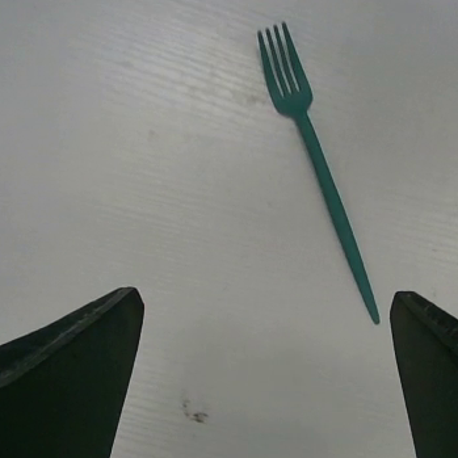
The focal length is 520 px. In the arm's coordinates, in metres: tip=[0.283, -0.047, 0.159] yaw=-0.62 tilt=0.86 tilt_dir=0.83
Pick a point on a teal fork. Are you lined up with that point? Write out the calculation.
Teal fork: at (288, 85)
Where the gripper would land if it went straight down: (241, 264)
Gap right in the picture ~ 0.026 m
Gap up in the picture ~ 0.102 m
Picture right, in the arm's axes = (cos(yaw), sin(yaw)) = (cos(-0.62), sin(-0.62)) = (0.814, -0.581)
Picture up, in the arm's axes = (-sin(yaw), cos(yaw)) = (0.581, 0.814)
Move = gap right * picture right + gap up * picture up = 0.026 * (0.814, -0.581) + 0.102 * (0.581, 0.814) = (0.080, 0.068) m
Goal = tip + move = (0.283, -0.047) + (0.080, 0.068) = (0.363, 0.021) m
Length of the move = sqrt(0.080**2 + 0.068**2) = 0.105 m
Lined up (within 0.02 m)? 0.105 >= 0.02, so no
